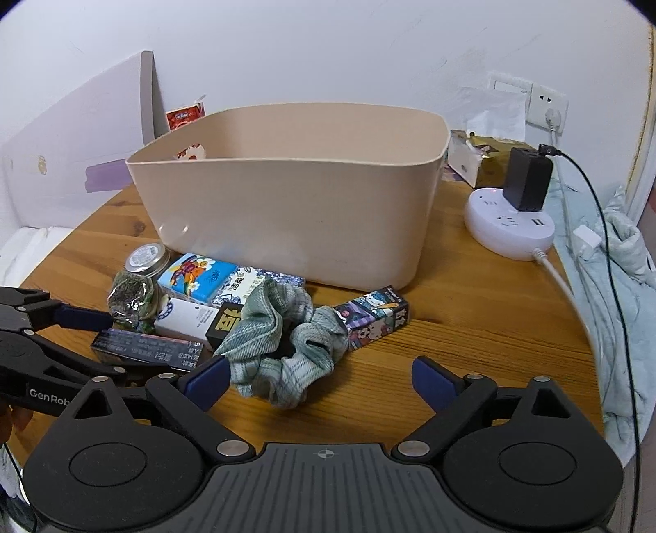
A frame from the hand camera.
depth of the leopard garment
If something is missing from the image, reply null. null
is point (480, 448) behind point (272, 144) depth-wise No
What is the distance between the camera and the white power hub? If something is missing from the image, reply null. 10.4 inches
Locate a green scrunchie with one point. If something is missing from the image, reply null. (283, 340)
